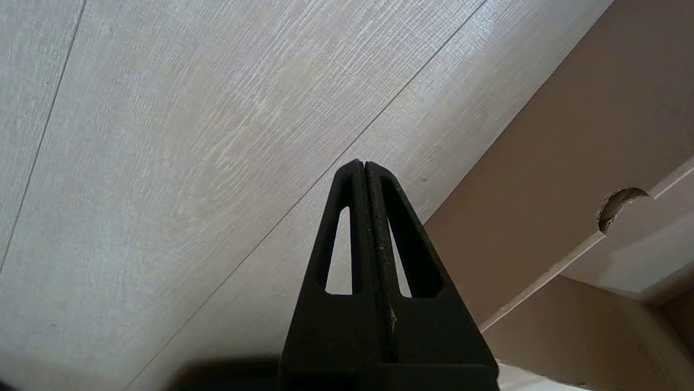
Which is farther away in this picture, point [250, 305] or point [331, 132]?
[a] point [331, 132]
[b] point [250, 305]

b

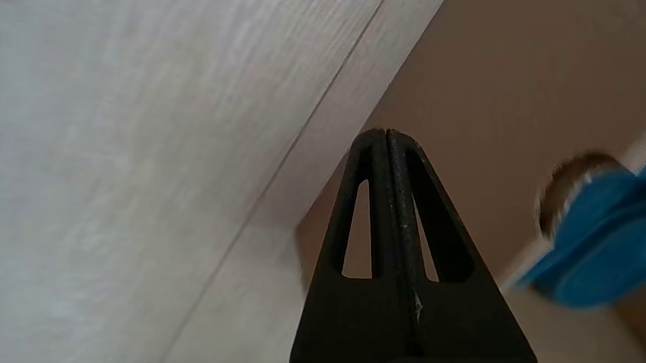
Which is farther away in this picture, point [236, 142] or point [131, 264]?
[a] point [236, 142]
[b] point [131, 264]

b

